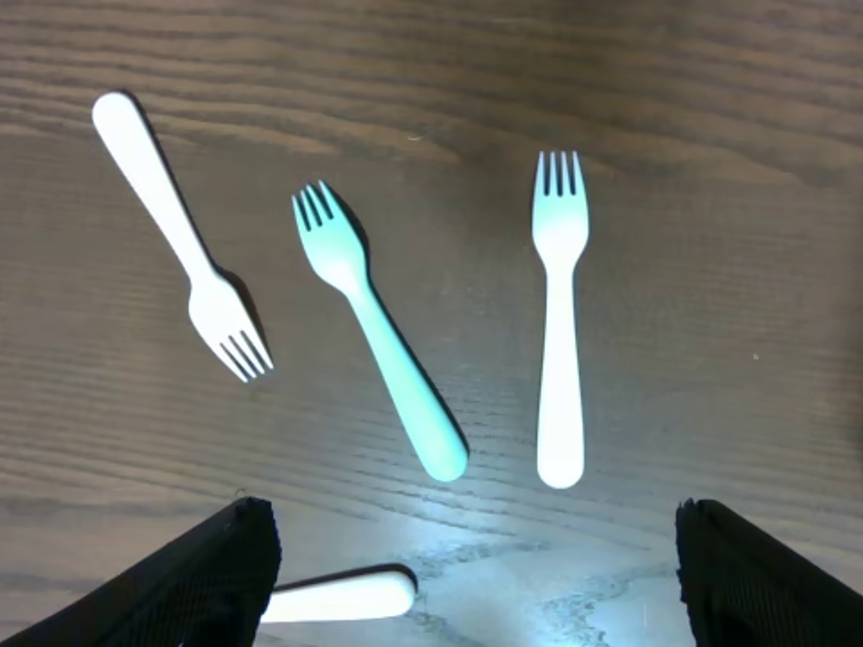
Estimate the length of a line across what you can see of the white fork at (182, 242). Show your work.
True size ~ 15.9 cm
Edges: (108, 94), (251, 379)
Size in pixels = sqrt((251 - 108)**2 + (379 - 94)**2) = 319 px
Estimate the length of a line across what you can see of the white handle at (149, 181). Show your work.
True size ~ 10.2 cm
Edges: (105, 94), (196, 275)
Size in pixels = sqrt((196 - 105)**2 + (275 - 94)**2) = 203 px
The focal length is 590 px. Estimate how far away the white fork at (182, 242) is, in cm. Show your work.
Depth = focal length * true size / size in pixels = 590 * 15.9 / 319 = 29.4 cm
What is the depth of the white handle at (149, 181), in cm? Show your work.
Depth = focal length * true size / size in pixels = 590 * 10.2 / 203 = 29.6 cm
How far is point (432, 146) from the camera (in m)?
0.284
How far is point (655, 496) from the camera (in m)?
0.282
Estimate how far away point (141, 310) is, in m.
0.296
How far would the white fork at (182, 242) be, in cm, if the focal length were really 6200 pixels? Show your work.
Depth = focal length * true size / size in pixels = 6200 * 15.9 / 319 = 309.0 cm
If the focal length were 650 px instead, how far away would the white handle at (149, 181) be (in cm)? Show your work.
Depth = focal length * true size / size in pixels = 650 * 10.2 / 203 = 32.7 cm
